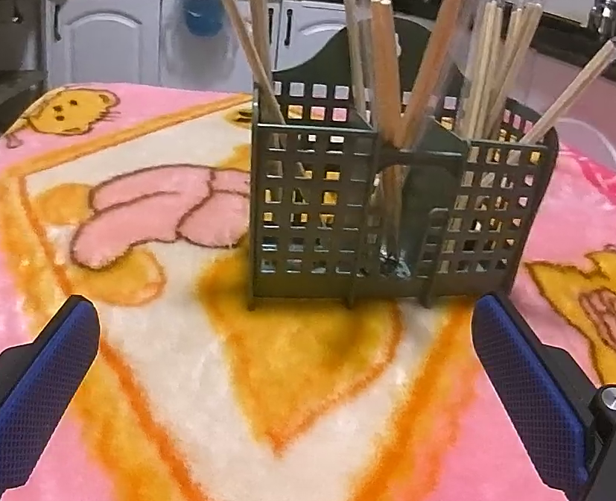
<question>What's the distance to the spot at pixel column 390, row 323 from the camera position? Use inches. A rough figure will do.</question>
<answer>10 in</answer>
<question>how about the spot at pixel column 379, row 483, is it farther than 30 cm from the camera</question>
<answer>no</answer>
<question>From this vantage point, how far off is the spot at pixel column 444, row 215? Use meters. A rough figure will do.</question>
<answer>0.25 m</answer>
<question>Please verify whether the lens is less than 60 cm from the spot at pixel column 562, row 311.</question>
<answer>yes</answer>
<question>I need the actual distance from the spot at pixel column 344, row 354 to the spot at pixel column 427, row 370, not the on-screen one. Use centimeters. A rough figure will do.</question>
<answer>5 cm</answer>
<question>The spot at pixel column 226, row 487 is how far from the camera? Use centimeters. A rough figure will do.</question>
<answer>17 cm</answer>
